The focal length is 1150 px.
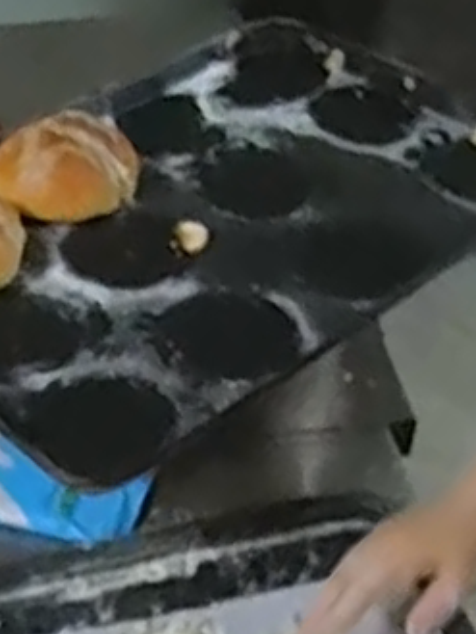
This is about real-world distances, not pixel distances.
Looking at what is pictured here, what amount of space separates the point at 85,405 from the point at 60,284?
0.467 feet

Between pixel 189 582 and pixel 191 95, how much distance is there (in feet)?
1.804

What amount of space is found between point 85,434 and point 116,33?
0.960 m

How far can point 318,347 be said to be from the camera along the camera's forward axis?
2.845ft

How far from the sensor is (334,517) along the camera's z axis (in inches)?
36.66

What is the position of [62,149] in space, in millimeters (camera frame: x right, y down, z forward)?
(-153, -146, 992)

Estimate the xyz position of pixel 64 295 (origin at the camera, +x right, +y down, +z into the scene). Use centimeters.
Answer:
(-14.3, -1.7, 93.4)

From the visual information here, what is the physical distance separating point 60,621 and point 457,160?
1.835 feet

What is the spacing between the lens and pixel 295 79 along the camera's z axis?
121.9 centimetres

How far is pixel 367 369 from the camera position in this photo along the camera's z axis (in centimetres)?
107.2

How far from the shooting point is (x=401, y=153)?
1.120 m

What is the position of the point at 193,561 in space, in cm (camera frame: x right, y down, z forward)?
(-3.5, 19.0, 89.6)

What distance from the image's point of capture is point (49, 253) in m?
0.958

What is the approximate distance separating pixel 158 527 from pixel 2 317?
0.208m

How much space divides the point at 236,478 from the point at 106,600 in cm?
16.6

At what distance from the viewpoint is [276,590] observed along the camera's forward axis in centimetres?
88.5

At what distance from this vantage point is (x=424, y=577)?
29.92 inches

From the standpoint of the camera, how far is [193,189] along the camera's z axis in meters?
1.064
